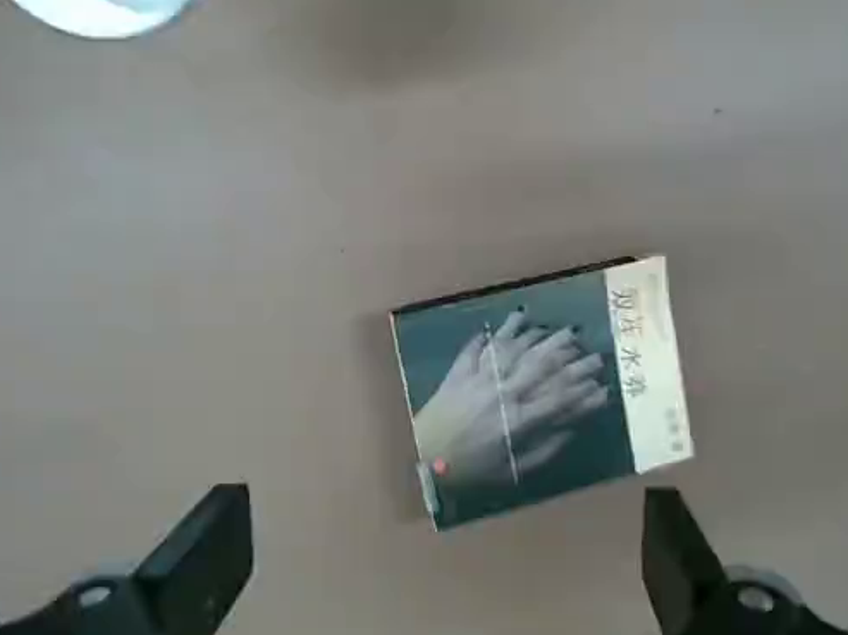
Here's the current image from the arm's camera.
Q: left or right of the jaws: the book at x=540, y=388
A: Easy: right.
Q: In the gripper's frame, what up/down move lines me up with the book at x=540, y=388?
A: Shift 70 mm down.
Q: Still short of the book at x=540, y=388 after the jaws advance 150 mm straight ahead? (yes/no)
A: yes
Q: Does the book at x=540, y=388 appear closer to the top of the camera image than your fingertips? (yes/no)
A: Yes.
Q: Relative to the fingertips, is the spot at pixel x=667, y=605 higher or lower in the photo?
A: In the photo, the spot at pixel x=667, y=605 appears lower than the fingertips.
